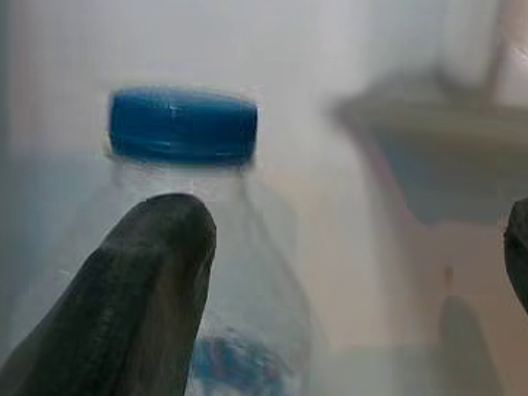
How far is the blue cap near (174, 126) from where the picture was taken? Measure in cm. 11.4 centimetres or so.
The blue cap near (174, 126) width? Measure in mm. Best guess: 15 millimetres.
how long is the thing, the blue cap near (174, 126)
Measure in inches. Best guess, 1.1 inches.
